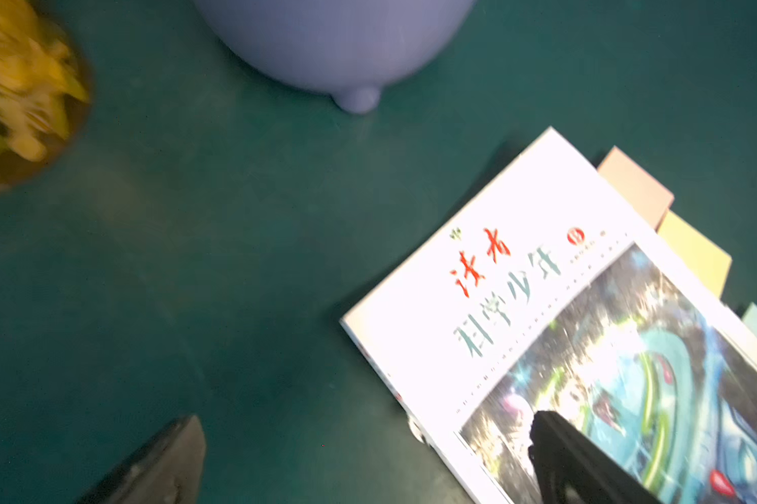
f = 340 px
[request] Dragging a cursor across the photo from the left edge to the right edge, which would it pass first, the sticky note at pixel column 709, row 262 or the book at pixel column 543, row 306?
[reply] The book
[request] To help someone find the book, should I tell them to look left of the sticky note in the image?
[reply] Yes
